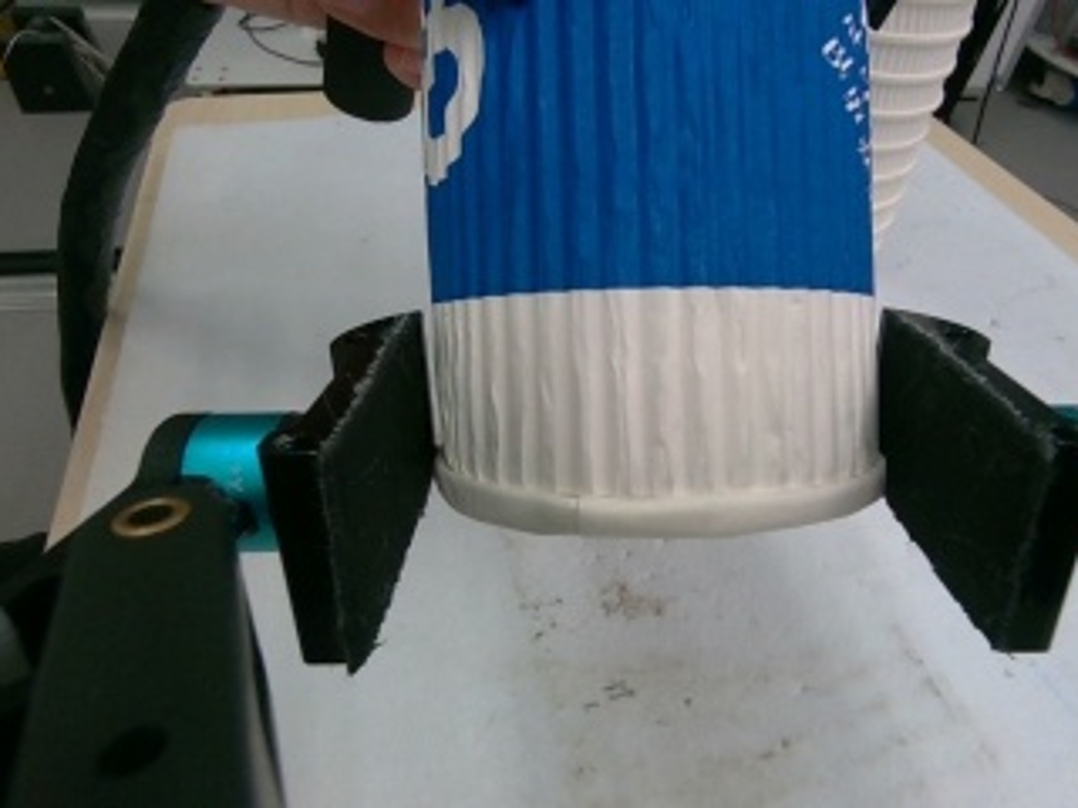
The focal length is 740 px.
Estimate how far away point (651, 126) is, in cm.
8.2
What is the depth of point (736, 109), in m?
0.083
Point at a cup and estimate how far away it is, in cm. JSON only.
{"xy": [648, 126], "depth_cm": 8.2}
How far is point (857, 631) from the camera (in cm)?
24.4
